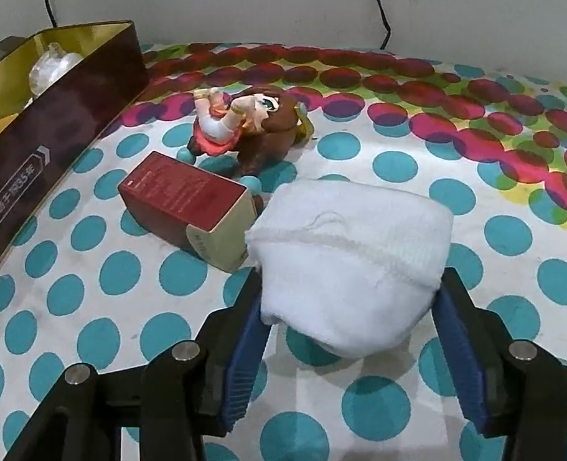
Query: Out of the spot at [411, 63] and the spot at [314, 196], which one is the farther away?
Result: the spot at [411, 63]
Query: Out of the spot at [180, 76] and the spot at [55, 104], which one is the farther away?
Result: the spot at [180, 76]
Query: Out of the spot at [325, 293] and the spot at [39, 193], which one is the farther away?
Result: the spot at [39, 193]
Query: Find the depth of the spot at [289, 154]. Report lengths in centimetres.
Result: 21.3 centimeters
Query: How much is the distance from the spot at [39, 193] to the spot at [325, 293] (centimetres)?
Result: 20.6 centimeters
Query: Find the distance between the spot at [314, 196] and the spot at [180, 76]. Report lengths in centimetres.
Result: 22.9 centimeters
Query: How far are the spot at [55, 104] and the spot at [411, 63] from each other (centimetres)?
Result: 25.9 centimeters
